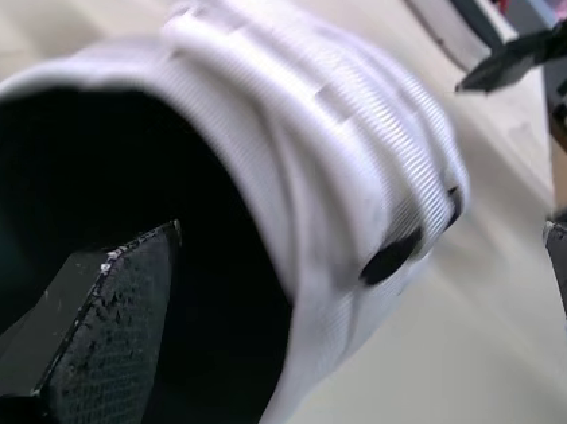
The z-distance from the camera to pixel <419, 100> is 5 in.
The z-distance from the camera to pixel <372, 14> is 14 in.
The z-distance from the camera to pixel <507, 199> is 13 in.
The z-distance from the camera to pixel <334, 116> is 4 in.
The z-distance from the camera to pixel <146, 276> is 3 in.
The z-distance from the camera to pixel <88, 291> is 3 in.
